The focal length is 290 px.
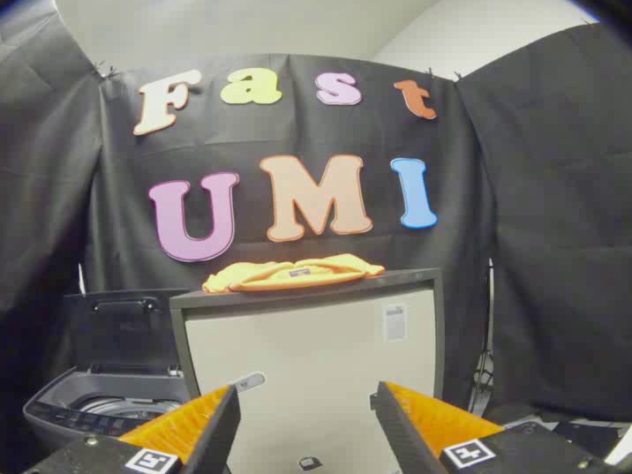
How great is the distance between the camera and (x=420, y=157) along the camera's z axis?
0.976 metres

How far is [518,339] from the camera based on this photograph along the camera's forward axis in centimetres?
93.1

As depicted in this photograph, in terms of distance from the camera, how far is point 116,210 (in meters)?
0.792

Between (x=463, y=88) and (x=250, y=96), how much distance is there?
985mm

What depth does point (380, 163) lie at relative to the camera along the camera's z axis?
3.066ft

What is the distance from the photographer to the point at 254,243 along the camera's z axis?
2.733 ft

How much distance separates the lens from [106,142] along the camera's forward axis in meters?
0.778

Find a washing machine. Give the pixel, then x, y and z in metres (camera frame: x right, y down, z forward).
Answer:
(109, 403), at (-0.459, 0.401, 0.406)

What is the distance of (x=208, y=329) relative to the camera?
0.323m

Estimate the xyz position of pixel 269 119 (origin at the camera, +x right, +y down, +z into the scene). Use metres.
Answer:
(-0.153, -0.461, 0.901)

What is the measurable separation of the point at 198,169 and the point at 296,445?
2.807ft

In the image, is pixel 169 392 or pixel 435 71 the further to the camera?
pixel 435 71

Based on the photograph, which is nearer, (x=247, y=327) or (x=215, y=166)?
(x=247, y=327)

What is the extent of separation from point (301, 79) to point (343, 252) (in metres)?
0.771

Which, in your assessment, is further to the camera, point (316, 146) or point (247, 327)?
point (316, 146)

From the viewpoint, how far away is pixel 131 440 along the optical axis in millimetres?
60

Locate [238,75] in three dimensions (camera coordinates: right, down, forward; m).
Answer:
(-0.288, -0.727, 0.925)

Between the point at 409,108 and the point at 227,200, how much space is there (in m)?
0.815
